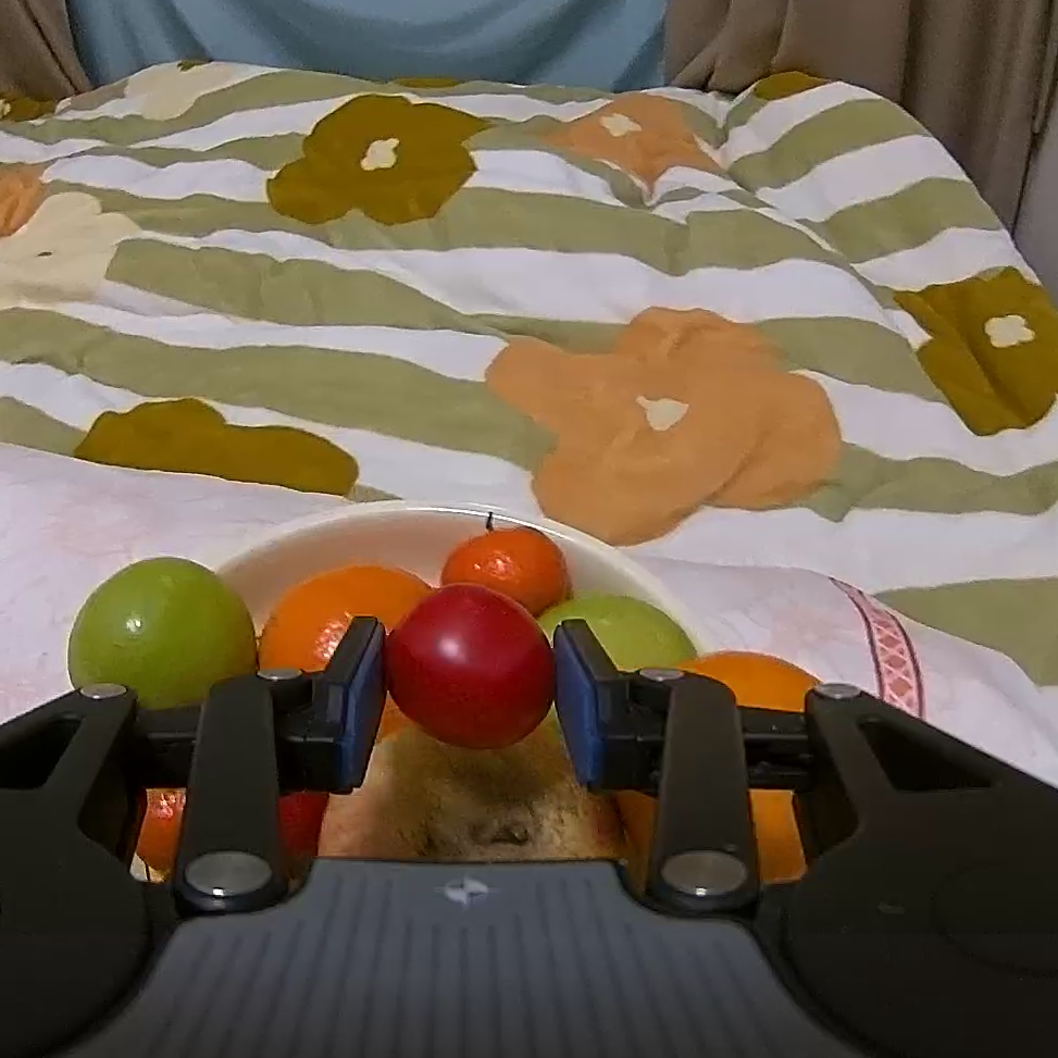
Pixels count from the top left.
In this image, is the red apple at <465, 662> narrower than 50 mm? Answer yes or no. Yes.
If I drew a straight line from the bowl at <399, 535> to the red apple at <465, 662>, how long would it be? 142 mm.
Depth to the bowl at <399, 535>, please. 272 mm.
